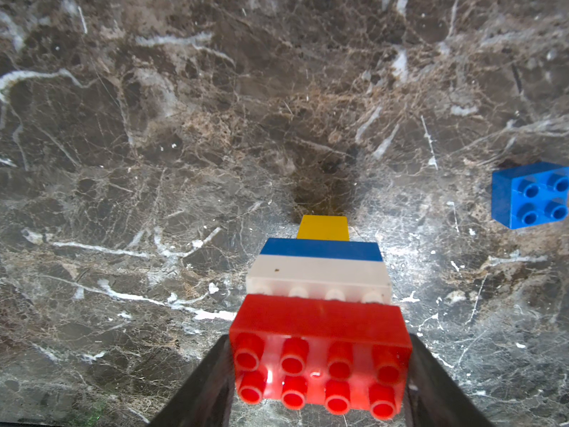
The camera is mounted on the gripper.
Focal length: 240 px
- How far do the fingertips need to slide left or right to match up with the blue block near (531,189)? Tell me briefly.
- It's 12.6 centimeters right.
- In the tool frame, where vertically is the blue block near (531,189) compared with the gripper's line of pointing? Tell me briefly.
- 3.7 centimeters up in the tool frame.
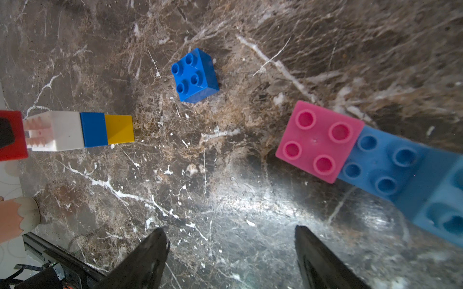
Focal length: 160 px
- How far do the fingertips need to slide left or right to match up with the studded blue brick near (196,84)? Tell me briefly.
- It's 2.8 centimeters left.
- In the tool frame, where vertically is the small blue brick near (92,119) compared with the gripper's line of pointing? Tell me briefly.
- 3.5 centimeters up in the tool frame.
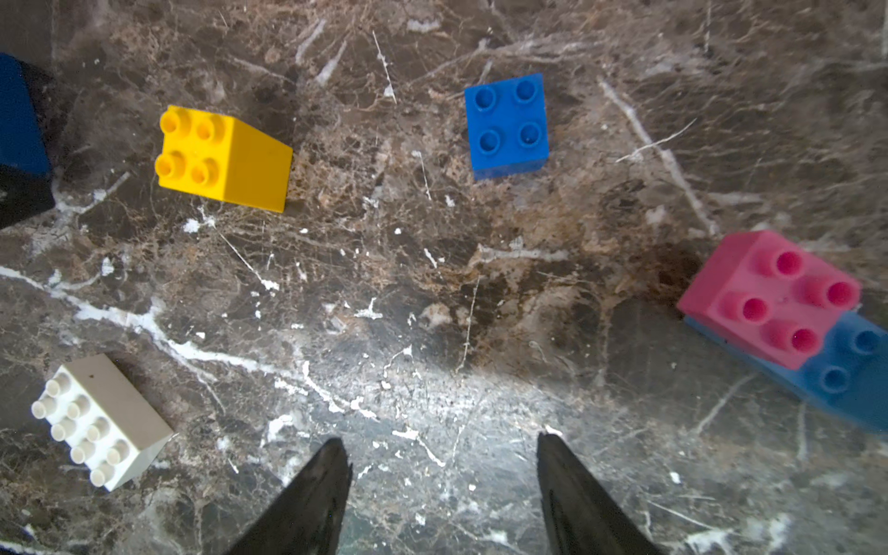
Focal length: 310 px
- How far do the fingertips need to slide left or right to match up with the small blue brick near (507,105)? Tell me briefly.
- It's 2.5 centimeters right.
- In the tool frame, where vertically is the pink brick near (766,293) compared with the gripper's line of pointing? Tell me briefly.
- 3.8 centimeters up in the tool frame.
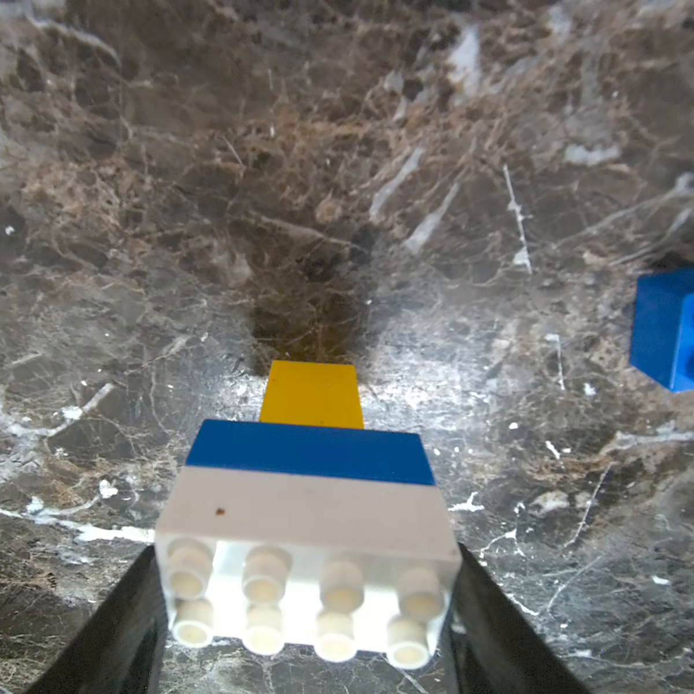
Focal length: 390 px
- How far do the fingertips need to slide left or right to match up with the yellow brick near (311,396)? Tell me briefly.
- It's 0.3 centimeters right.
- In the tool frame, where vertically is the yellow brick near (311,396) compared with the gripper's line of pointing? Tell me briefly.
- 1.4 centimeters up in the tool frame.
